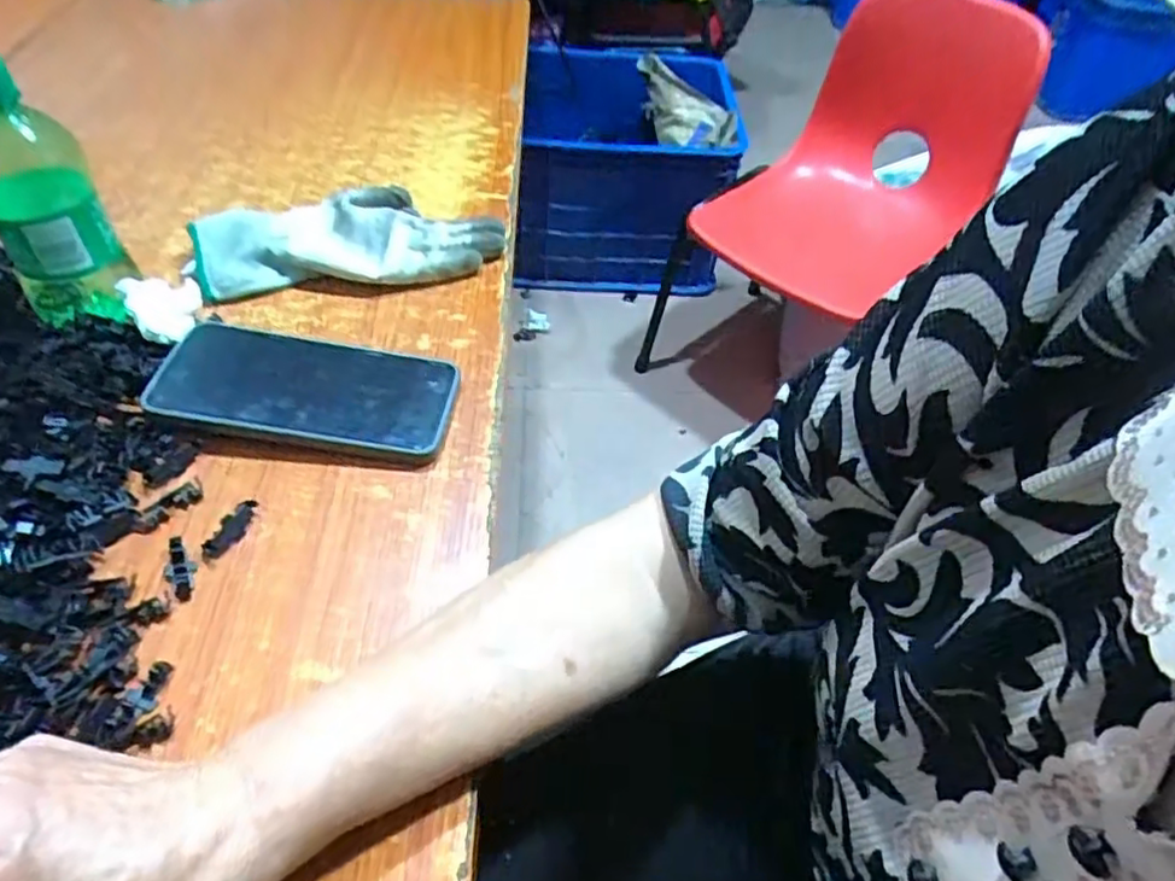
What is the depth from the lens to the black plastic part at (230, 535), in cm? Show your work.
Edge pixels: (255, 500), (204, 561)
True size across the line of sight ~ 4.0 cm
Apparent size = sqrt((255 - 204)**2 + (561 - 500)**2) = 80 px
Focal length ~ 760 px
Depth = focal length * true size / apparent size = 760 * 4.0 / 80 = 38.0 cm
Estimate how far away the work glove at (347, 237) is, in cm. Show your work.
Edge pixels: (193, 258), (505, 229)
True size across the line of sight ~ 22.3 cm
Apparent size = sqrt((505 - 193)**2 + (258 - 229)**2) = 313 px
Depth = focal length * true size / apparent size = 760 * 22.3 / 313 = 54.1 cm
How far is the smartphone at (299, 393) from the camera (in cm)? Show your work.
Edge pixels: (157, 369), (449, 419)
True size across the line of sight ~ 17.3 cm
Apparent size = sqrt((449 - 157)**2 + (419 - 369)**2) = 296 px
Depth = focal length * true size / apparent size = 760 * 17.3 / 296 = 44.4 cm
